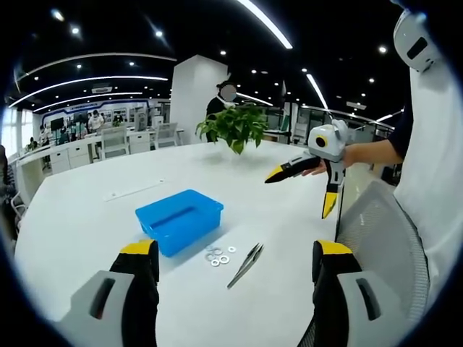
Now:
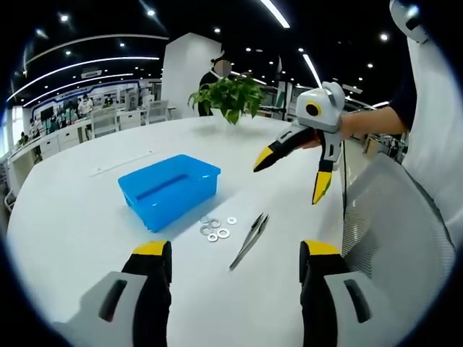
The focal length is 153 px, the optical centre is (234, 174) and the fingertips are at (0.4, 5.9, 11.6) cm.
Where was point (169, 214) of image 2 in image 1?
[180, 243]
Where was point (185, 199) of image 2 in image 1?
[193, 231]
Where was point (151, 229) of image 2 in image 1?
[165, 254]
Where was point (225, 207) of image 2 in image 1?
[227, 238]
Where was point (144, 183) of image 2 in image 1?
[158, 214]
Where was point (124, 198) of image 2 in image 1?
[140, 226]
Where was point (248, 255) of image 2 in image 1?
[244, 277]
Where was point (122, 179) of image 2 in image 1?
[139, 210]
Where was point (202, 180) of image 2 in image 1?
[208, 214]
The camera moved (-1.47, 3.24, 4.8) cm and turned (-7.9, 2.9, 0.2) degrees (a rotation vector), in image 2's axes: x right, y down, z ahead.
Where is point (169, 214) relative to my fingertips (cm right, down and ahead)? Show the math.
In image 1: (180, 243)
Lens distortion: too large to triangulate
Depth ≈ 20.9 cm
Right of the camera ≈ -9.8 cm
Down from the camera ≈ 6.0 cm
Offset = (right, down, depth) - fingertips = (-9.8, 6.0, 20.9) - (0.4, 5.9, 11.6) = (-10.2, 0.1, 9.3) cm
Would closing now pinch that exact spot? no
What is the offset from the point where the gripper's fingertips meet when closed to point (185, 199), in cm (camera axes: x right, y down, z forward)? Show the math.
In image 1: (193, 231)
Lens distortion: too large to triangulate
Depth ≈ 23.0 cm
Right of the camera ≈ -7.7 cm
Down from the camera ≈ 3.9 cm
Offset = (right, down, depth) - fingertips = (-7.7, 3.9, 23.0) - (0.4, 5.9, 11.6) = (-8.1, -2.0, 11.4) cm
Would closing now pinch that exact spot? no
